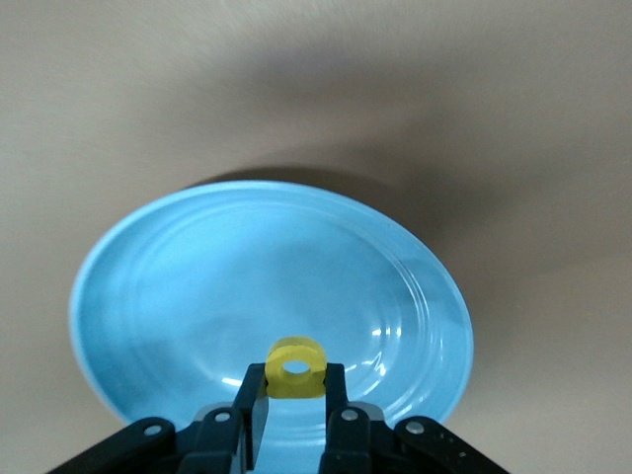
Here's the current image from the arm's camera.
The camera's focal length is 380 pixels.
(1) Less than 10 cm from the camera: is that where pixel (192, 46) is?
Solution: no
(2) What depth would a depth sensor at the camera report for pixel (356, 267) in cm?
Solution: approx. 18 cm
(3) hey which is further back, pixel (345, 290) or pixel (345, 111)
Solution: pixel (345, 290)
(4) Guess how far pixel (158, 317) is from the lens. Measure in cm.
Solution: approx. 20 cm
